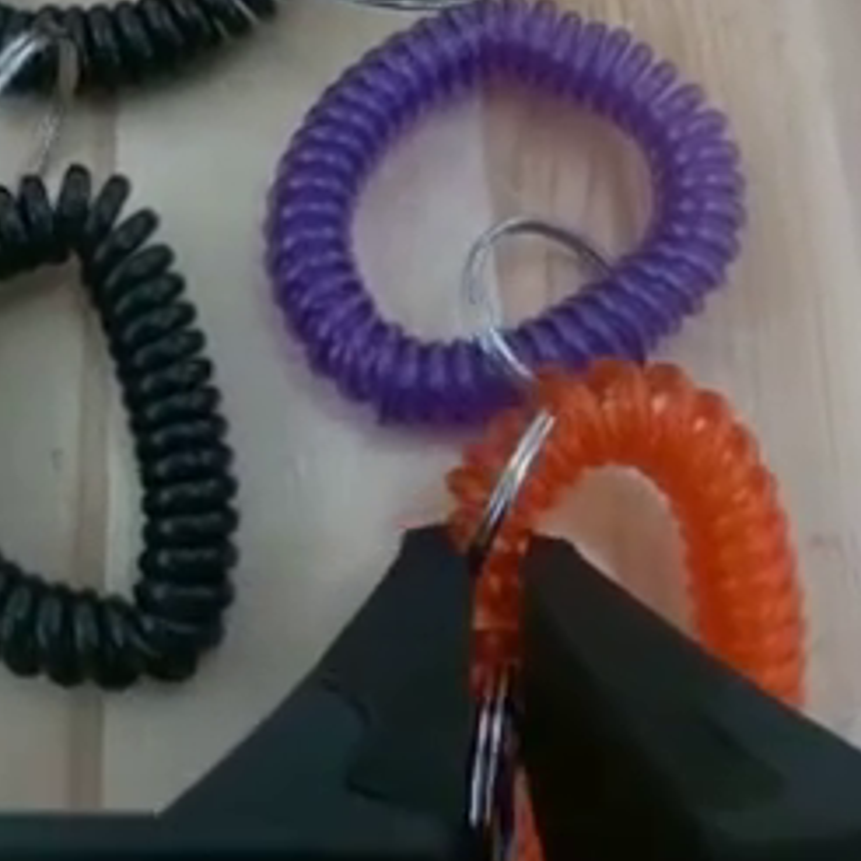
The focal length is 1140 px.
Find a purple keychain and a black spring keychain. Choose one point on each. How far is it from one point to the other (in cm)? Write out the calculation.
Purple keychain: pixel (428, 379), depth ≈ 12.1 cm
Black spring keychain: pixel (78, 635), depth ≈ 11.3 cm
Gap across the image ≈ 4.3 cm
Depth gap = 12.1 - 11.3 = 0.8 cm
Total distance = sqrt(gap across the image^2 + depth gap^2) = sqrt(4.3^2 + 0.8^2) = 4.4 cm
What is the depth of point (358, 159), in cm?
12.9
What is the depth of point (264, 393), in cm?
12.6
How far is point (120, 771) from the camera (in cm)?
11.3
